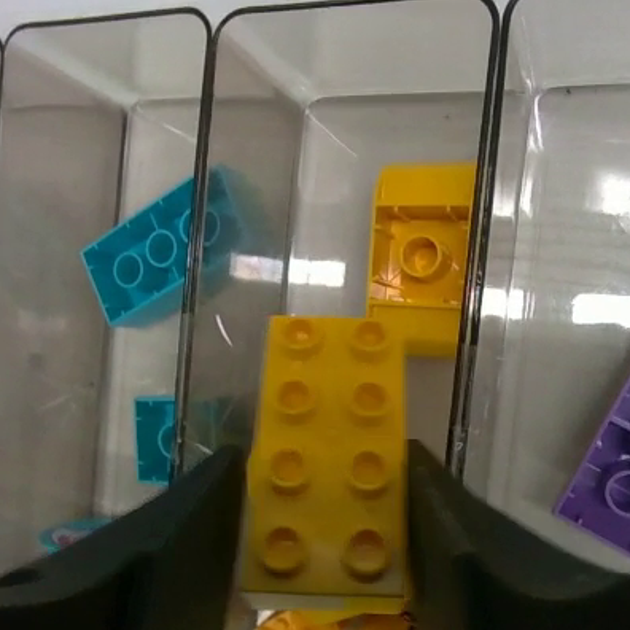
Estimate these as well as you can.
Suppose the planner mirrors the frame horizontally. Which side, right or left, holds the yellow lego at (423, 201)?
left

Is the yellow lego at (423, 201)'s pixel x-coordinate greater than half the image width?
yes

